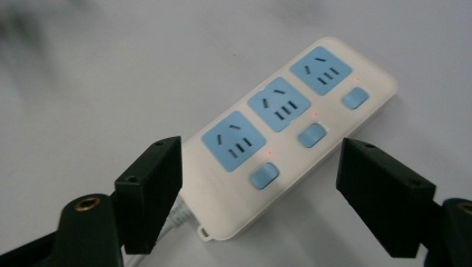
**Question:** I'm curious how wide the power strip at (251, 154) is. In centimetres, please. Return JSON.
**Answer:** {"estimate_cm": 6.8}

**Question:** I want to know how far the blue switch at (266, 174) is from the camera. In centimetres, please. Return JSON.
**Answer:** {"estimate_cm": 15.5}

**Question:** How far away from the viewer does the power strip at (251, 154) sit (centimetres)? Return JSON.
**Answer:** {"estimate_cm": 16.1}

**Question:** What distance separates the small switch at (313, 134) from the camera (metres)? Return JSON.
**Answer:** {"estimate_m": 0.161}

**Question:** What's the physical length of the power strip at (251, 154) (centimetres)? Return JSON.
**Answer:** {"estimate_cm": 16.3}

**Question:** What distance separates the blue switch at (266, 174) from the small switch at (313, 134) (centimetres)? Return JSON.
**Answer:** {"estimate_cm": 4.2}

